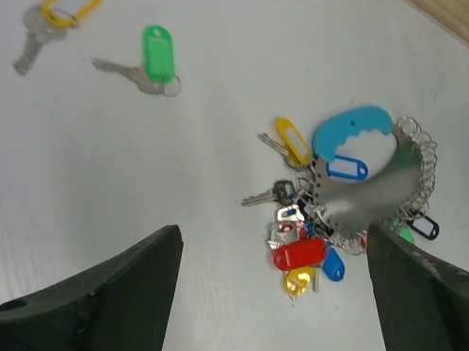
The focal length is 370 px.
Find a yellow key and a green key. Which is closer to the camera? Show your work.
Yellow key: at (60, 10), depth ≈ 25.4 cm
Green key: at (159, 52), depth ≈ 28.4 cm
Compare the depths: 25.4 < 28.4
Closer to the camera: yellow key
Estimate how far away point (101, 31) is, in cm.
26.9
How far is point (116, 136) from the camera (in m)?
0.265
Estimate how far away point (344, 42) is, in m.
0.389
